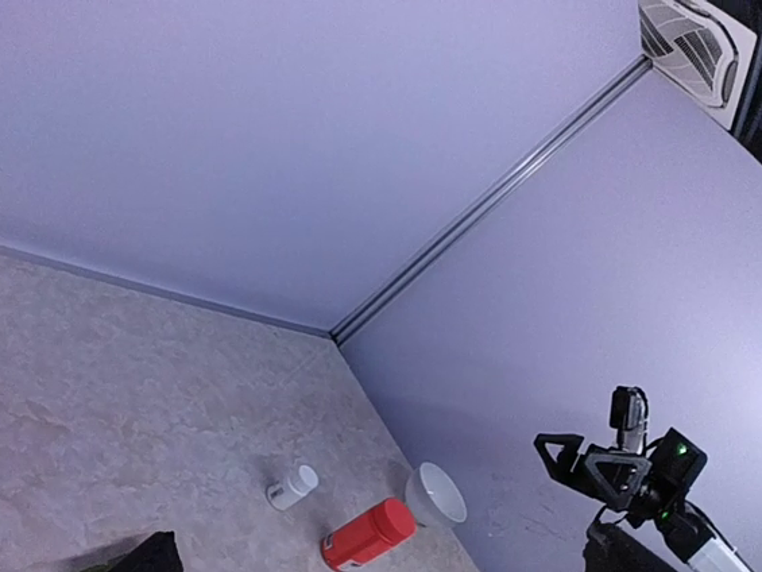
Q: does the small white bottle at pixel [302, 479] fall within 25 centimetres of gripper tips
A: nope
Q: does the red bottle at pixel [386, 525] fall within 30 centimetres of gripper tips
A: nope
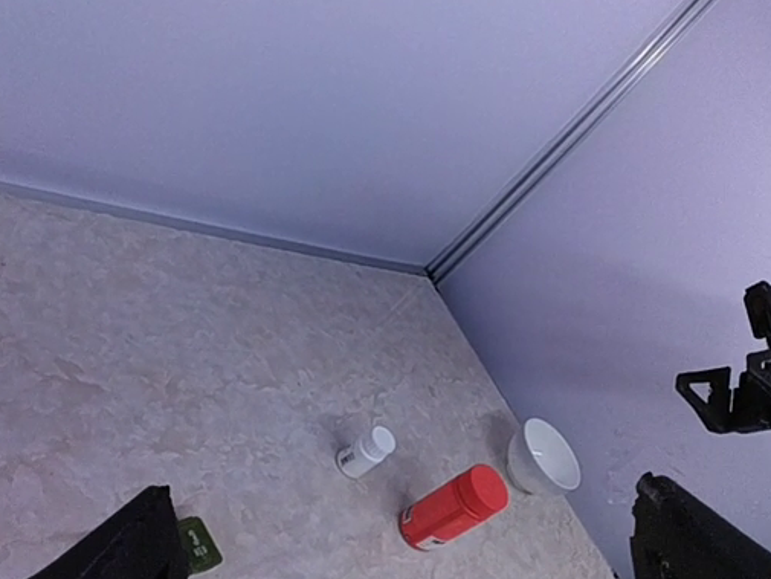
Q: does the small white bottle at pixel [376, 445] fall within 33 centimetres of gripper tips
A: nope
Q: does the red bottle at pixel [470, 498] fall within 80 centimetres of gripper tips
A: yep
